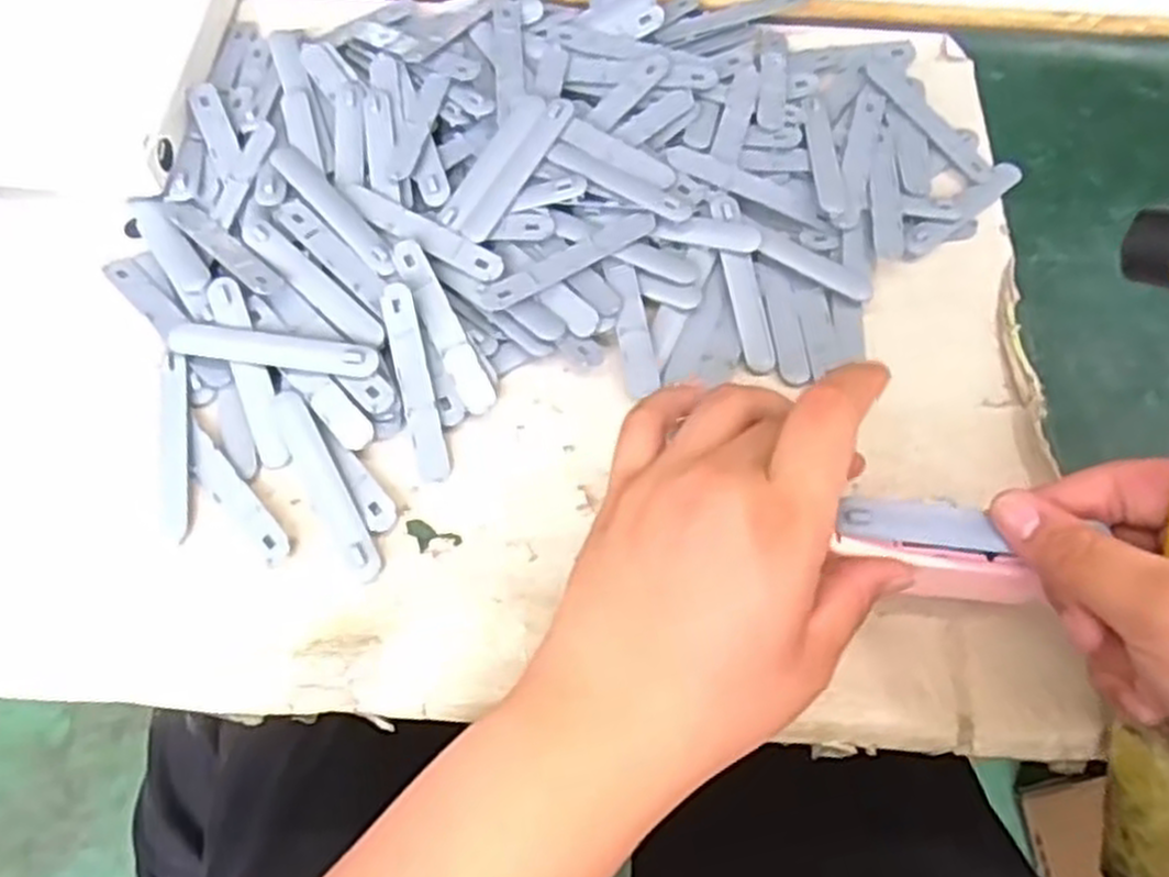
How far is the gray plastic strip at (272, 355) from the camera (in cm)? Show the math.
Endpoints: (167, 336), (379, 365)
True size ~ 9.6 cm
Apparent size = sqrt((379 - 167)**2 + (365 - 336)**2) = 214 px
Focal length ~ 880 px
Distance from the camera = focal length * true size / apparent size = 880 * 9.6 / 214 = 39.5 cm
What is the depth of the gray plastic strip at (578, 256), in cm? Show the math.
Endpoints: (482, 306), (653, 217)
True size ~ 9.2 cm
Apparent size = sqrt((653 - 482)**2 + (306 - 217)**2) = 193 px
Distance from the camera = focal length * true size / apparent size = 880 * 9.2 / 193 = 41.9 cm
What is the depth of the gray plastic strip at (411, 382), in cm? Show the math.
Endpoints: (392, 282), (437, 482)
True size ~ 9.1 cm
Apparent size = sqrt((437 - 392)**2 + (482 - 282)**2) = 205 px
Distance from the camera = focal length * true size / apparent size = 880 * 9.1 / 205 = 39.1 cm
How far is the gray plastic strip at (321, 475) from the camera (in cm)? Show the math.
Endpoints: (278, 394), (371, 581)
True size ~ 8.9 cm
Apparent size = sqrt((371 - 278)**2 + (581 - 394)**2) = 209 px
Distance from the camera = focal length * true size / apparent size = 880 * 8.9 / 209 = 37.5 cm
